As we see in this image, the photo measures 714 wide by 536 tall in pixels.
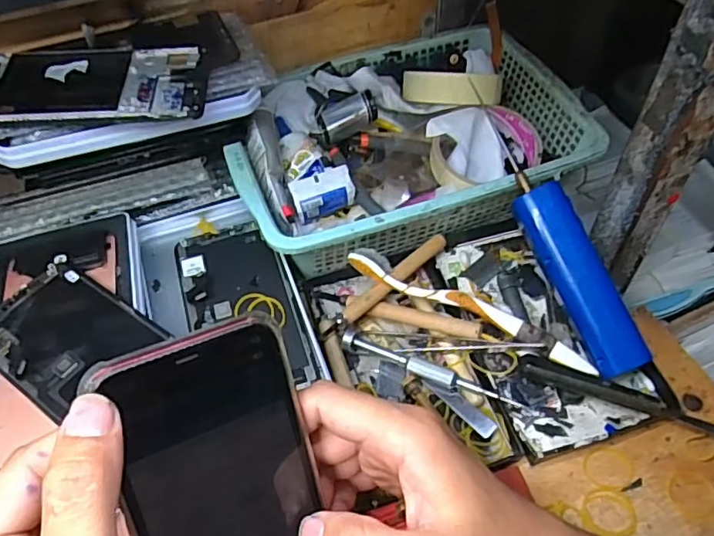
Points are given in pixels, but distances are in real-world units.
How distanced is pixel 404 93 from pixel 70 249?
0.29m

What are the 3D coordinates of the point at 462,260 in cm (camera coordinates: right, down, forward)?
(8.2, -0.6, 44.2)

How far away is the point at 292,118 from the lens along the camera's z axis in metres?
0.48

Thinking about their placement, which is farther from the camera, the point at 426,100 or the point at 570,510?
the point at 426,100

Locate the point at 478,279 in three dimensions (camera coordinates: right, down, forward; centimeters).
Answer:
(9.3, 0.9, 43.2)

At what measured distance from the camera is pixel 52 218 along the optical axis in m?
0.40

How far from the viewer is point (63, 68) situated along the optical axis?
1.203ft

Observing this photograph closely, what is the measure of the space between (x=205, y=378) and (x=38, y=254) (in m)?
0.23

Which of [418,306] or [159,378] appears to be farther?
[418,306]

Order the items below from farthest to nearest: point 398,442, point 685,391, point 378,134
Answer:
point 378,134, point 685,391, point 398,442

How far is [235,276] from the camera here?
0.41 meters

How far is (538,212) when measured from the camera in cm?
37.8

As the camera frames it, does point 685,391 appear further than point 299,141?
No

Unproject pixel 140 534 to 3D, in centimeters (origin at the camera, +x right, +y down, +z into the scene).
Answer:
(-8.3, 10.2, 21.8)

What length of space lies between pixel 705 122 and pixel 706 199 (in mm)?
316

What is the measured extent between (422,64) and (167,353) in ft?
1.28

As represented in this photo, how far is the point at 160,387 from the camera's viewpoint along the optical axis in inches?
8.43

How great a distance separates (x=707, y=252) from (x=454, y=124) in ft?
1.01

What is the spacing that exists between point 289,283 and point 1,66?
0.23 metres

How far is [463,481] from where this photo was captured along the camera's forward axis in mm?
233

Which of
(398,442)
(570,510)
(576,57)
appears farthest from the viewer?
(576,57)

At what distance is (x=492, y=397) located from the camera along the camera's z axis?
1.195 feet

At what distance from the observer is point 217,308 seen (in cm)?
39.1
